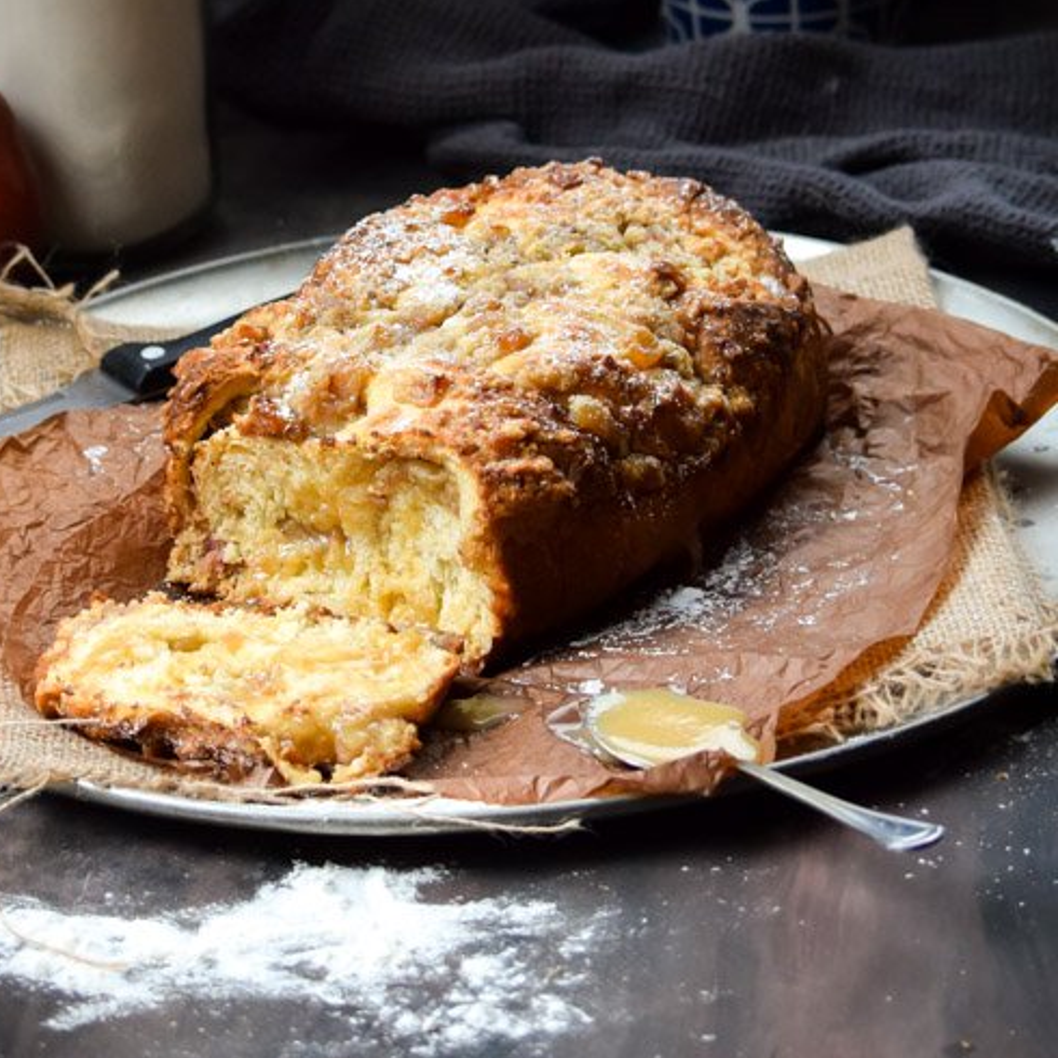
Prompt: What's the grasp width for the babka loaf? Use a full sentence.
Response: A grasp on the babka loaf requires a jaw opening of about 4.7 inches.

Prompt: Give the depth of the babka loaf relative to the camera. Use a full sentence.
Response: Judging by eye, the babka loaf is 42.8 inches from the camera.

